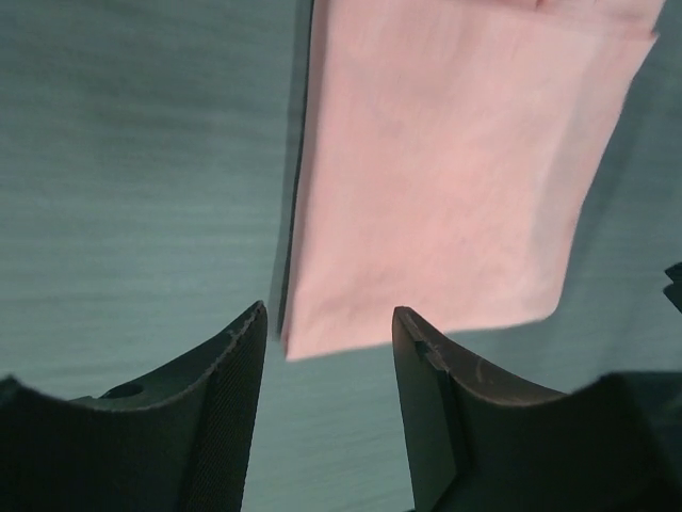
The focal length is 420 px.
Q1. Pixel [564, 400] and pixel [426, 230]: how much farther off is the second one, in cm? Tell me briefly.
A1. 24.5 centimeters, approximately.

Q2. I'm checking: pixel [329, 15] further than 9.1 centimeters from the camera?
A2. yes

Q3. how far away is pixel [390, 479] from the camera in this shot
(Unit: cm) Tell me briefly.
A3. 41.1 centimeters from the camera.

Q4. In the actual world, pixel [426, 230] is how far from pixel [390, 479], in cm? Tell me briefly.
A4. That's roughly 26.8 centimeters.

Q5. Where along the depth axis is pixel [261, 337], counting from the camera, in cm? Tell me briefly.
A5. I'd estimate 13.2 centimeters.

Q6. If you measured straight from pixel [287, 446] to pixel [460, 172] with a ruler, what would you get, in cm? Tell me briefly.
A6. roughly 24.5 centimeters

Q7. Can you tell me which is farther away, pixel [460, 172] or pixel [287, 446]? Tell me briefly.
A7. Pixel [287, 446] is the farther one.

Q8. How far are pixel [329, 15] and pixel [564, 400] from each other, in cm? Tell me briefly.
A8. approx 21.1 centimeters

